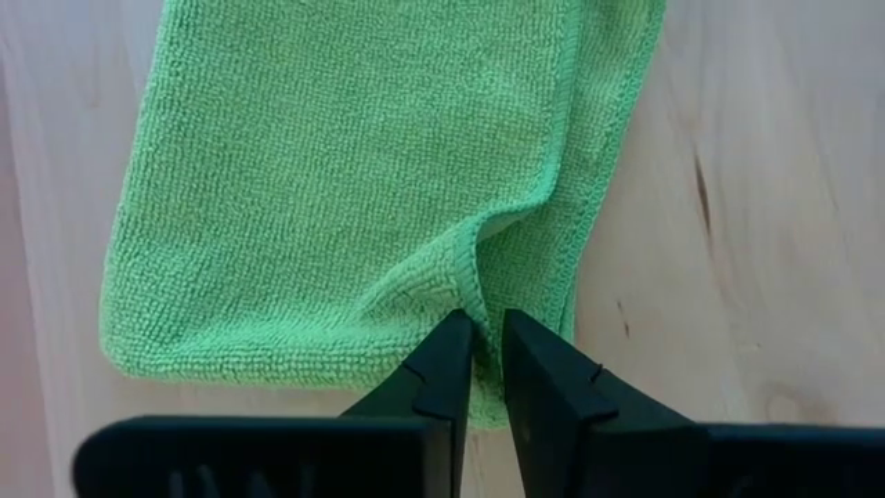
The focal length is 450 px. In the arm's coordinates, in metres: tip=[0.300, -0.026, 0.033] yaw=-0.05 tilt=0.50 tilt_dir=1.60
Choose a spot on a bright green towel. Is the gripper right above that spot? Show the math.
Bright green towel: at (379, 136)
Going straight down, the gripper lands at: (482, 328)
Error right in the picture ~ -0.032 m
Error up in the picture ~ 0.059 m
Picture right, in the arm's axes = (cos(yaw), sin(yaw)) = (cos(-0.05), sin(-0.05)) = (0.999, -0.050)
Picture up, in the arm's axes = (-sin(yaw), cos(yaw)) = (0.050, 0.999)
Move = error right * picture right + error up * picture up = -0.032 * (0.999, -0.050) + 0.059 * (0.050, 0.999) = (-0.029, 0.061) m
Goal = tip + move = (0.300, -0.026) + (-0.029, 0.061) = (0.271, 0.035) m
Distance to move = sqrt((-0.029)**2 + 0.061**2) = 0.068 m
Lined up (within 0.02 m)? 0.068 >= 0.02, so no
